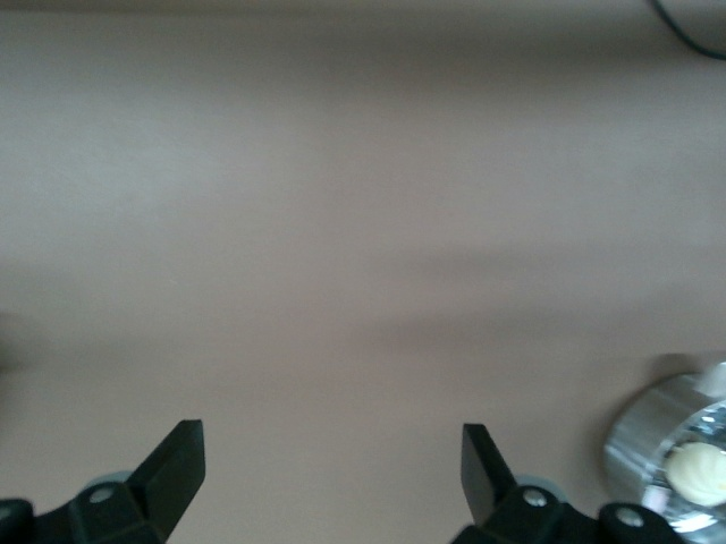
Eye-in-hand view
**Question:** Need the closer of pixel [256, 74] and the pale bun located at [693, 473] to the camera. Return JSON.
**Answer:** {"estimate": "pixel [256, 74]"}

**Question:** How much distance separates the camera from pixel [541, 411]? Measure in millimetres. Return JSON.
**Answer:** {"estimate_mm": 571}

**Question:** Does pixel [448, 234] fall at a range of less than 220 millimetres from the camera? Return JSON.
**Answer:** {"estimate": false}

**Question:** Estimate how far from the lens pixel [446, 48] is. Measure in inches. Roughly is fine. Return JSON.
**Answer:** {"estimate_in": 19}

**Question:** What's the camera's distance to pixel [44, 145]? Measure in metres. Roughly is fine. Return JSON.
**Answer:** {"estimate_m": 0.47}

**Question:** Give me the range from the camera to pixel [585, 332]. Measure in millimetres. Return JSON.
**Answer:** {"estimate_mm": 558}

